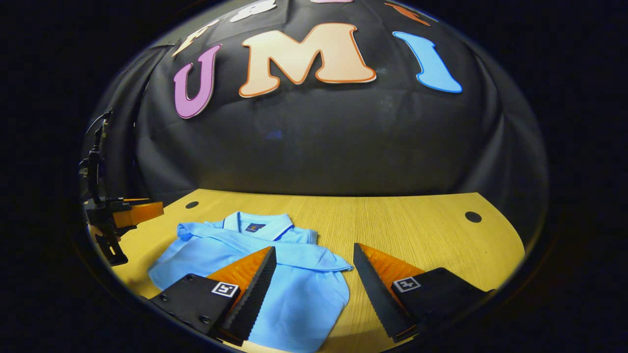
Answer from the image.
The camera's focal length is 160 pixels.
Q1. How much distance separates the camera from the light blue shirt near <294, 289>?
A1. 15.7 cm.

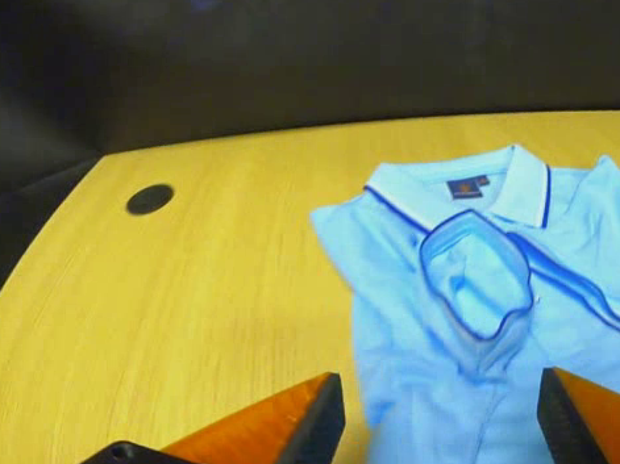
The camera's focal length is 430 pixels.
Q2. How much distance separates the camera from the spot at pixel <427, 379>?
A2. 19.8 cm.

